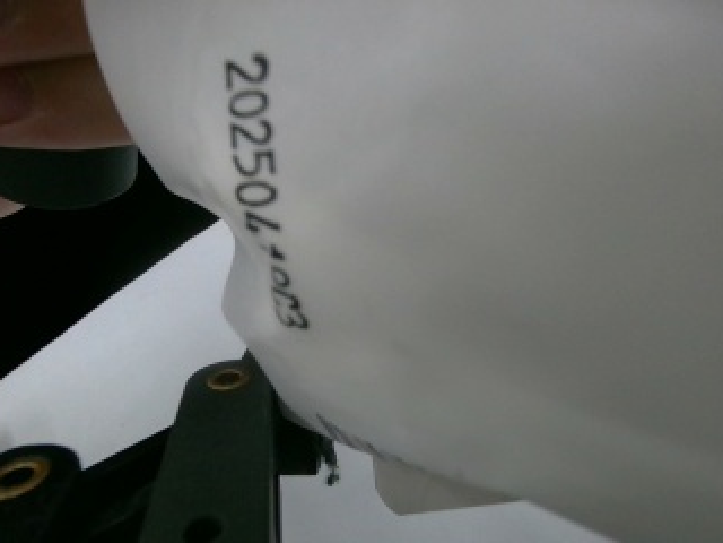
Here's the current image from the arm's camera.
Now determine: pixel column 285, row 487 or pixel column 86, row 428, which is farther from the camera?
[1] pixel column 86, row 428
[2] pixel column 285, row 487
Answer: [1] pixel column 86, row 428
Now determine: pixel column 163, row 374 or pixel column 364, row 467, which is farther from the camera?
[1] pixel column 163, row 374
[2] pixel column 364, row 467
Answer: [1] pixel column 163, row 374
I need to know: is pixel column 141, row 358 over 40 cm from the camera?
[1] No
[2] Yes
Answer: [1] No
